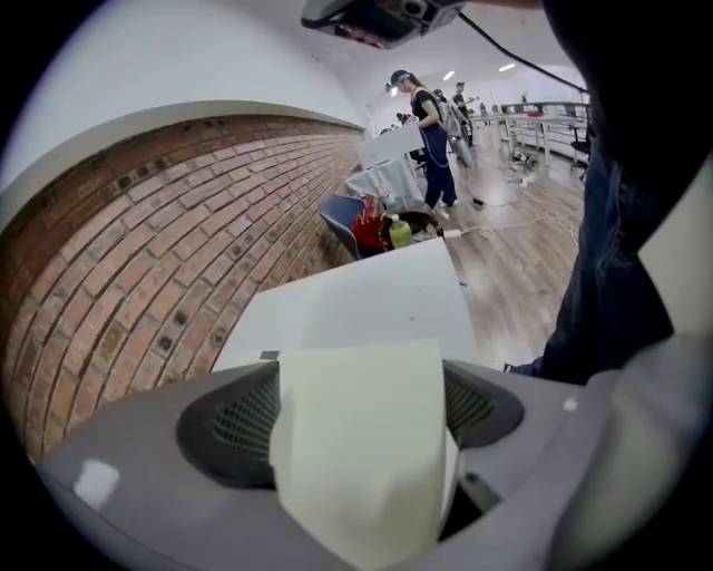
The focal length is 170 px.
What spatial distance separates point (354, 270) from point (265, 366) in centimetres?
30.0

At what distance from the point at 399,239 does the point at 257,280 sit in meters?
0.657

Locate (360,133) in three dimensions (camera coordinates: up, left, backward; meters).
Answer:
(3.499, -0.028, -3.173)

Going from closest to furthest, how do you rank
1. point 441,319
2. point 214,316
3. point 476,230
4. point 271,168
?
1. point 441,319
2. point 214,316
3. point 271,168
4. point 476,230

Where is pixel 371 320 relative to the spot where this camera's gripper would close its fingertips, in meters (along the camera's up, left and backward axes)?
(-0.005, -0.011, -0.140)

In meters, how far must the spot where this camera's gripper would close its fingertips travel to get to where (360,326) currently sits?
0.143

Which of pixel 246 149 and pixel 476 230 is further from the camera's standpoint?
pixel 476 230

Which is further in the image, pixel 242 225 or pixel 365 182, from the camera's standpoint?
pixel 365 182

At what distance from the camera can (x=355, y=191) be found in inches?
62.09

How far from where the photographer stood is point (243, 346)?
36.6cm

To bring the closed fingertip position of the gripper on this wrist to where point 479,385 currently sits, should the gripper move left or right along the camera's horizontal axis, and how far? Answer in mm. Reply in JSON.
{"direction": "right", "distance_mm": 34}

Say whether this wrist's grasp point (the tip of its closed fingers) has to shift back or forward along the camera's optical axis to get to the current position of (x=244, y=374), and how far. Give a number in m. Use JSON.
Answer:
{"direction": "back", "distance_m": 0.052}

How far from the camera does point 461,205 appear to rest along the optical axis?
1.710 meters

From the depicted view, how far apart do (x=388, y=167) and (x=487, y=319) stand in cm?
148.9

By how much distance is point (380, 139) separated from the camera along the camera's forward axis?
125.3 cm

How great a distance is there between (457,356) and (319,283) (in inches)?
12.51

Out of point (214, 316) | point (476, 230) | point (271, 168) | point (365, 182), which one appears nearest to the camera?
point (214, 316)

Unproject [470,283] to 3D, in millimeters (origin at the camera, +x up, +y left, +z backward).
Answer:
(-12, -769, -1034)

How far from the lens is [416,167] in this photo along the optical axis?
318.9 cm

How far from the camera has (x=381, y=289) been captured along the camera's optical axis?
285 millimetres

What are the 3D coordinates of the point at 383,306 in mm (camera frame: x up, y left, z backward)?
(-38, -38, -258)

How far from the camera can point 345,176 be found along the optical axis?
166.0 centimetres

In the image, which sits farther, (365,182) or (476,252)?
(365,182)

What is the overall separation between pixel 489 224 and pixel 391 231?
1.223m

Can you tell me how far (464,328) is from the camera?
0.574 ft

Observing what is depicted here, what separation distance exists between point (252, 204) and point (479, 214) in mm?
1963

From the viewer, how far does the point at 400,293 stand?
26.0cm
